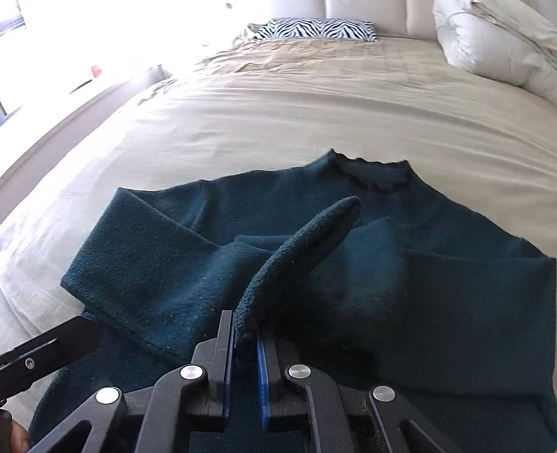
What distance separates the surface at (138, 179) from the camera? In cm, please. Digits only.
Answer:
41.4
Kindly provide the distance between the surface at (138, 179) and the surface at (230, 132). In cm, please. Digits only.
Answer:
19.2
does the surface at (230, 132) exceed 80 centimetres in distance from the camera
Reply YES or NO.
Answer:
NO.
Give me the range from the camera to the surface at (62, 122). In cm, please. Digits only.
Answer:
105.5
